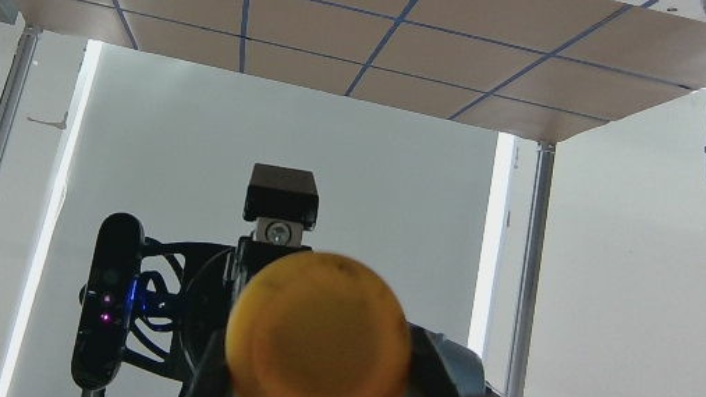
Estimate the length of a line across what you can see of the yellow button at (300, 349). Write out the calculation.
Physical size ~ 3.9 cm
Edges: (226, 349), (410, 349)
Size in pixels = 410 - 226 = 184 px
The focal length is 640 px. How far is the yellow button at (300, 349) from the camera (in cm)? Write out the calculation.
Depth = focal length * physical size / size in pixels = 640 * 3.9 / 184 = 13.6 cm
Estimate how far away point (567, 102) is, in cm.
120.0
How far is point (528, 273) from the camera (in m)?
1.428
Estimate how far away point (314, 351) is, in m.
0.134
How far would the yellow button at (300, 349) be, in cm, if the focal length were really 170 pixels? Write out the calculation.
Depth = focal length * physical size / size in pixels = 170 * 3.9 / 184 = 3.6 cm
